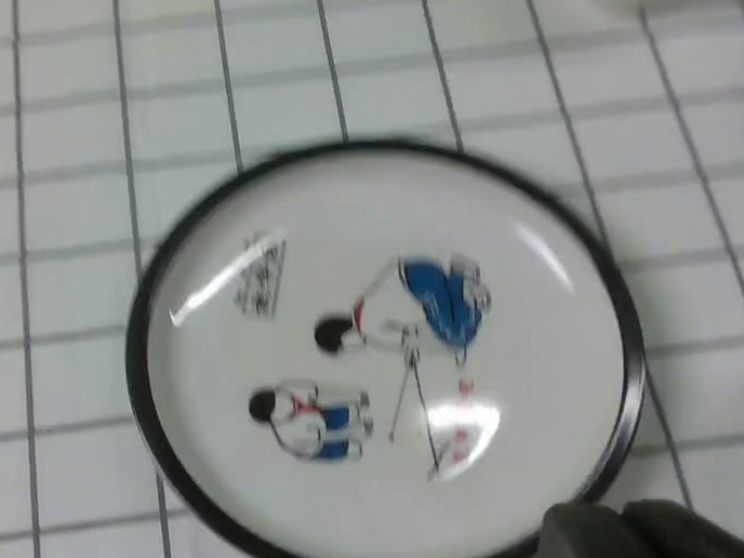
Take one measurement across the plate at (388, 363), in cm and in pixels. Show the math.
True size ≈ 19.5 cm
Opposite edges: (127, 364), (643, 364)
Size in pixels = 643 − 127 = 516 px
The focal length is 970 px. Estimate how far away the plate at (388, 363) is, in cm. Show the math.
Distance from the camera = focal length × true size / size in pixels = 970 × 19.5 / 516 = 36.7 cm
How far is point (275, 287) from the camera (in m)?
0.398
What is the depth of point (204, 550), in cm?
36.1
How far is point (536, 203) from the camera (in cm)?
39.8
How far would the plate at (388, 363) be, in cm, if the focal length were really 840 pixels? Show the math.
Distance from the camera = focal length × true size / size in pixels = 840 × 19.5 / 516 = 31.7 cm
